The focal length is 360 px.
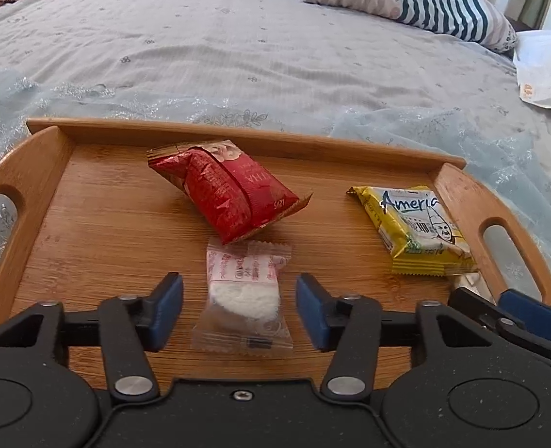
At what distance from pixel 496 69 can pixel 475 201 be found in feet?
2.74

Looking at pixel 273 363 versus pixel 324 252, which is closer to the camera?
pixel 273 363

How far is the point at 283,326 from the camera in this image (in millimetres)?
163

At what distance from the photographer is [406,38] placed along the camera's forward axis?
0.77 meters

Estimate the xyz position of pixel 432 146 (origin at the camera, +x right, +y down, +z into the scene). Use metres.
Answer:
(0.160, -0.075, 0.336)

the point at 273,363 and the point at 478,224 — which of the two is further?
the point at 478,224

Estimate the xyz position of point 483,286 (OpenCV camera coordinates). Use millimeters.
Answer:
(135, 43, 204)

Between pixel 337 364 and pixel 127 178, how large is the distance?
0.20 m

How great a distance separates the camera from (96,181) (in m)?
0.22

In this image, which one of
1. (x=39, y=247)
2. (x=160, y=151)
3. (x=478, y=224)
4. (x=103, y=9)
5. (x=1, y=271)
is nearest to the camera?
(x=1, y=271)

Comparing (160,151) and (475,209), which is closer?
(160,151)

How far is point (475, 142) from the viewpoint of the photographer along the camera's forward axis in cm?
35.0

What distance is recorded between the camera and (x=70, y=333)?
0.09m

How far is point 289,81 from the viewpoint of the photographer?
39.3cm

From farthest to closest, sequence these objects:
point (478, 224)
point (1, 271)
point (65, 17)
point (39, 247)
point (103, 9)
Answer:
point (103, 9)
point (65, 17)
point (478, 224)
point (39, 247)
point (1, 271)

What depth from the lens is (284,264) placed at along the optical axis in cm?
19.3

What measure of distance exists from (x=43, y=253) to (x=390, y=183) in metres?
0.25

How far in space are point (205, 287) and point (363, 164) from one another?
16.9cm

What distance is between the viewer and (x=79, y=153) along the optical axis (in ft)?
0.76

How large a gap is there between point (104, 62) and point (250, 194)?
0.30 metres

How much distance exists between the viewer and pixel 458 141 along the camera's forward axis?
347mm

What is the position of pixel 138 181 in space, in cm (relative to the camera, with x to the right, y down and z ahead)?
(-9.0, -2.7, 22.6)

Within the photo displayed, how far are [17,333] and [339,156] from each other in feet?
0.82
